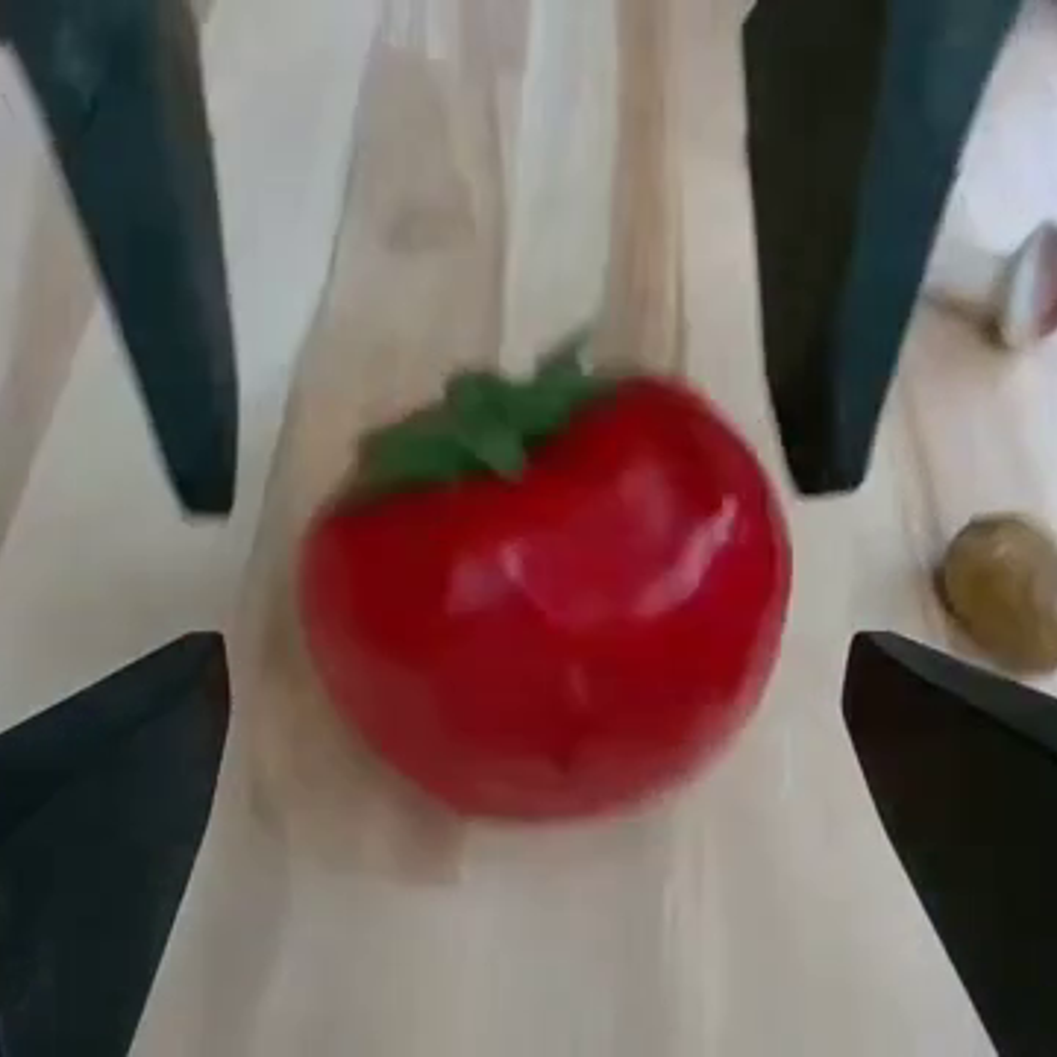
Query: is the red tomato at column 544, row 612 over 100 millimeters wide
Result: nope
